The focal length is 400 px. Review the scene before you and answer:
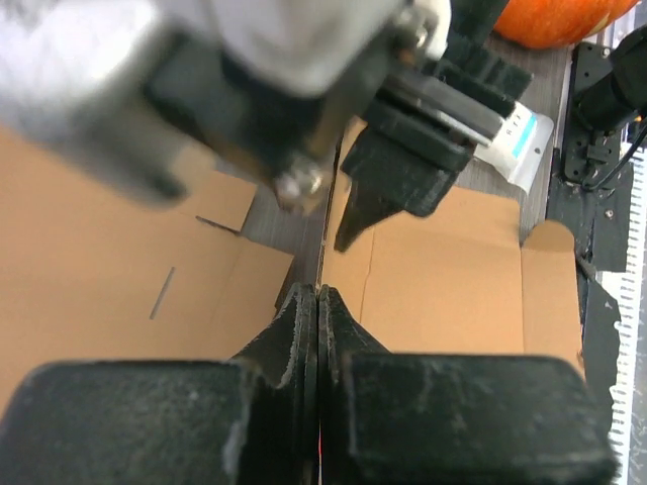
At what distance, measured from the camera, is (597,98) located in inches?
18.36

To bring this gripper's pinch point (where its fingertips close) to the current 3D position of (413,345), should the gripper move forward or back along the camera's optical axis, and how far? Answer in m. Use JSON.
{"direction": "forward", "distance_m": 0.283}

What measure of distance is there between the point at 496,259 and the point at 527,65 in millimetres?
269

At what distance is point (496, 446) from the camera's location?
0.03 m

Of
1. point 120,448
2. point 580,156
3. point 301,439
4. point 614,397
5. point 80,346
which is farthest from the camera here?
point 580,156

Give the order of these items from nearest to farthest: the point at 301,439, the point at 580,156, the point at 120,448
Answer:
the point at 120,448
the point at 301,439
the point at 580,156

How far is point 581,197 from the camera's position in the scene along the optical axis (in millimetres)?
490

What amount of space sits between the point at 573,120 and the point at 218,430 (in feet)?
1.95

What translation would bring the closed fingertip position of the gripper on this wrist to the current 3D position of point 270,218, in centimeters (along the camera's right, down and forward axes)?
(-5.9, -4.8, 30.8)

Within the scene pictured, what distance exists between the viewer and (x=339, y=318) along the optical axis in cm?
10.5

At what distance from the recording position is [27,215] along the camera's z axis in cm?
43.5

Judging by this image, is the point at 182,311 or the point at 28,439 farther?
the point at 182,311

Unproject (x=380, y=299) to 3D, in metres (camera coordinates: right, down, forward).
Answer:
(0.062, 0.061, 0.439)

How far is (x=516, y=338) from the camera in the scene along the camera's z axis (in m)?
0.45

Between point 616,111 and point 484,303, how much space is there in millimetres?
269

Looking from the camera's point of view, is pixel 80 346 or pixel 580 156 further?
pixel 580 156

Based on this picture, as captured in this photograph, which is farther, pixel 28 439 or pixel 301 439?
pixel 301 439

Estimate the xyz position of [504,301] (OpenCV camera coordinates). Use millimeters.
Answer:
(209, 66, 456)

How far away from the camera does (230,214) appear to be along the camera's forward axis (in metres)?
0.45

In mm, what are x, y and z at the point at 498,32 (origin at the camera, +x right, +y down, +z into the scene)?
(222, -269, 499)

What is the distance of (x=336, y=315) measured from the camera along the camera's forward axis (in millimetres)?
108

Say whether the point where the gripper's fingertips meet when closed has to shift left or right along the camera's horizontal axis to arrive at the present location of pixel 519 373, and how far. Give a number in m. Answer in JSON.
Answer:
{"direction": "right", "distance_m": 0.020}

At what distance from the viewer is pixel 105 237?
0.44 meters

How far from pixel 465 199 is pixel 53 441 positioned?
1.605 feet

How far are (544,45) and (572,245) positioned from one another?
0.825ft

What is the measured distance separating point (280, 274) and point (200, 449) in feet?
1.36

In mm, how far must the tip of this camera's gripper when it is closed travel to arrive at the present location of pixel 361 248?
304
